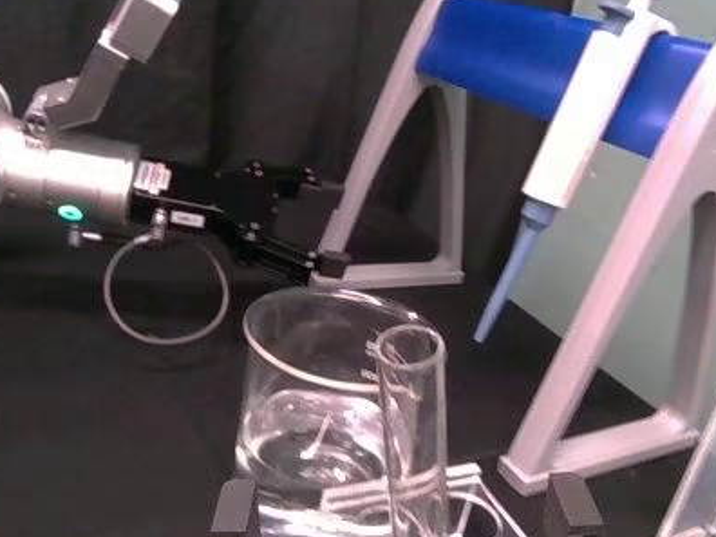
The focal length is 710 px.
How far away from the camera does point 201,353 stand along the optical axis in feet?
1.704

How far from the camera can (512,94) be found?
50.2 centimetres

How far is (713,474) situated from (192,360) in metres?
0.338

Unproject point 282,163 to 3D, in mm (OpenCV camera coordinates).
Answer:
(-105, -147, 996)

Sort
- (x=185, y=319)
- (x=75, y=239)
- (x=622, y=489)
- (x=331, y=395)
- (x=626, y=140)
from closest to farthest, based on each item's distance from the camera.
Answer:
1. (x=331, y=395)
2. (x=626, y=140)
3. (x=622, y=489)
4. (x=75, y=239)
5. (x=185, y=319)

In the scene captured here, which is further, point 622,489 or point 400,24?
point 400,24

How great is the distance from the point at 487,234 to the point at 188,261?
58.9 cm

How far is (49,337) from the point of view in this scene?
50.3cm

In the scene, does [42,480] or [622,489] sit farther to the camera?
[622,489]

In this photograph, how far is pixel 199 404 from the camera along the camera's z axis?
1.524 ft

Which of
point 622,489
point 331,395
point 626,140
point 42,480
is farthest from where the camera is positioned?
point 622,489

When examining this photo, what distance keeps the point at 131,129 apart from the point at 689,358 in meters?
0.689

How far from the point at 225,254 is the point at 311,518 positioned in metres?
0.391

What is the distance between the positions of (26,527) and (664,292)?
0.791 m

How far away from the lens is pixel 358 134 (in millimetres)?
1008

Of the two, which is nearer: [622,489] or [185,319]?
[622,489]

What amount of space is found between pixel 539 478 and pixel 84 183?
1.115 ft

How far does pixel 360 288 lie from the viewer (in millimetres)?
681

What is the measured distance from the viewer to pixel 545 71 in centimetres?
47.9

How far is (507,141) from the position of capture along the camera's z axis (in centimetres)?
105.5

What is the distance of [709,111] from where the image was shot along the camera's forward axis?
14.56 inches

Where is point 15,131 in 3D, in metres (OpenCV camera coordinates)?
(-0.212, -0.085, 0.436)

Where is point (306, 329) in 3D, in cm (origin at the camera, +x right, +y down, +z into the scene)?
(-2.7, 3.2, 36.8)
